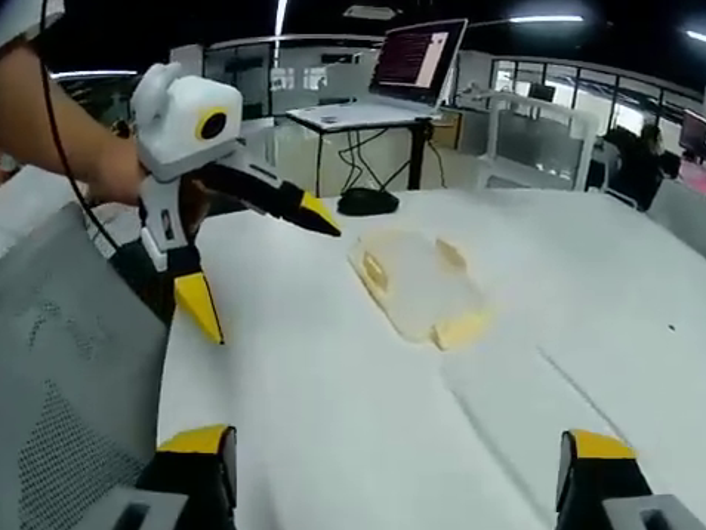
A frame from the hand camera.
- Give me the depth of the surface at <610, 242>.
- 17.7 inches
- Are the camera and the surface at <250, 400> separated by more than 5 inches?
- yes
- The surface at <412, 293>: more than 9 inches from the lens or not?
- yes
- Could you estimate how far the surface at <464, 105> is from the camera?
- 171.7 inches
